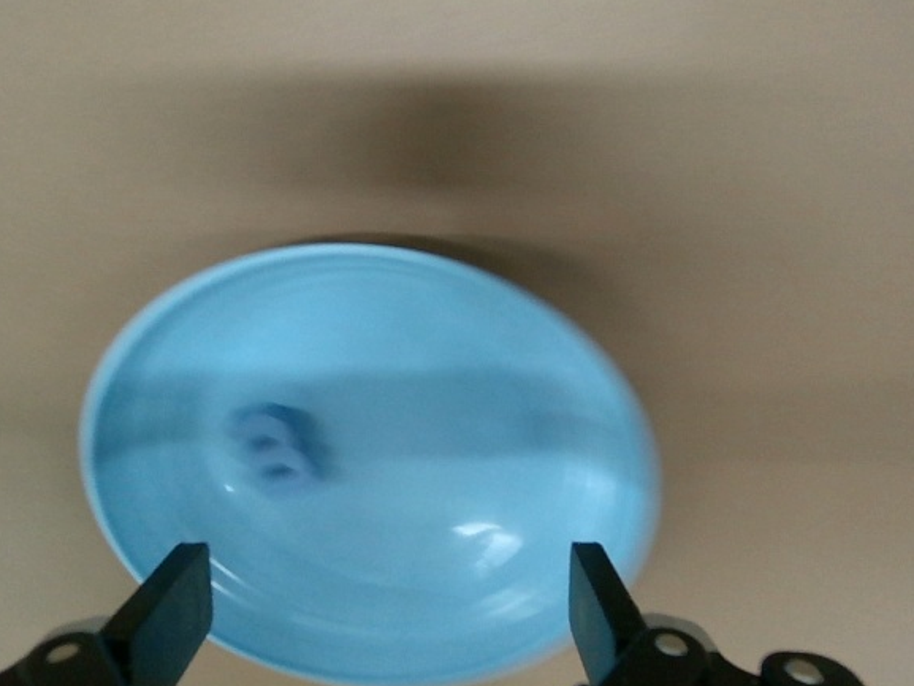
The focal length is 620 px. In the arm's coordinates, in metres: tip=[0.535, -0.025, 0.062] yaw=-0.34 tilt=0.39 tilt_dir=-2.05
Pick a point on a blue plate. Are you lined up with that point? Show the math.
Blue plate: at (371, 461)
Spot straight below the gripper: (411, 413)
Gap right in the picture ≈ -0.016 m
Gap up in the picture ≈ -0.021 m
Picture right, in the arm's axes = (cos(yaw), sin(yaw)) = (cos(-0.34), sin(-0.34)) = (0.943, -0.333)
Picture up, in the arm's axes = (-sin(yaw), cos(yaw)) = (0.333, 0.943)
Move = gap right × picture right + gap up × picture up = -0.016 × (0.943, -0.333) + (-0.021) × (0.333, 0.943) = (-0.022, -0.014) m
Target = tip + move = (0.535, -0.025) + (-0.022, -0.014) = (0.513, -0.039) m
Distance to move = √((-0.022)² + (-0.014)²) = 0.026 m
Lined up (within 0.02 m)? 0.026 ≥ 0.02, so no
